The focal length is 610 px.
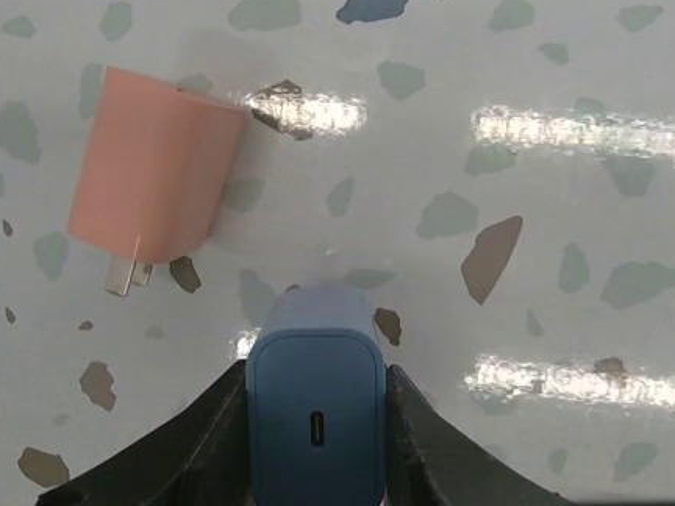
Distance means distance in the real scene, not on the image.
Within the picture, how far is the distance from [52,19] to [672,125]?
18.0cm

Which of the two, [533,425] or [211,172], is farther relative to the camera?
[533,425]

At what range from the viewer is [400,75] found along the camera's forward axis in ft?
0.565

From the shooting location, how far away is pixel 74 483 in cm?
8.1

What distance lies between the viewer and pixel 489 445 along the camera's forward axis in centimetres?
18.6

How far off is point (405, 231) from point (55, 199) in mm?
109

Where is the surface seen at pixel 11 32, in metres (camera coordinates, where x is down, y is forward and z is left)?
(-0.066, 0.186, 0.098)

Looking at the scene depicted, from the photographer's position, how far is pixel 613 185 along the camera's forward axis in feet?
0.554

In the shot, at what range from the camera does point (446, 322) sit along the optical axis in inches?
7.15

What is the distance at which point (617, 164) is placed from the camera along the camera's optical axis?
0.168m

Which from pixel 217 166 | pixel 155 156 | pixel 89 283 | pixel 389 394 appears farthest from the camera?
pixel 89 283

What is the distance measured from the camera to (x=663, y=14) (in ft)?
0.526

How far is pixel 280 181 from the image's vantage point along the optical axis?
0.597 ft

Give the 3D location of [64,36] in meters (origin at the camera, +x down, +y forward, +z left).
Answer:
(-0.064, 0.184, 0.081)

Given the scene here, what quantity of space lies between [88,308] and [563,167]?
152 millimetres

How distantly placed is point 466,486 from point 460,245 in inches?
4.27

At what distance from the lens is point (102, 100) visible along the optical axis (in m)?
0.143

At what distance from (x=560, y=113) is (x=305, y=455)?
4.52 inches

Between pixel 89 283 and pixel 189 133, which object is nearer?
pixel 189 133

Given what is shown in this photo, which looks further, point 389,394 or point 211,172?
point 211,172

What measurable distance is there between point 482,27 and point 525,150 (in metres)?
0.036

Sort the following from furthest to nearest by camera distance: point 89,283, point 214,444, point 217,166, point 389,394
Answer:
point 89,283 > point 217,166 > point 389,394 > point 214,444

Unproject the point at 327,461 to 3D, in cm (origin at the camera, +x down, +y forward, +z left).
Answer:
(4.1, 11.9, 0.2)
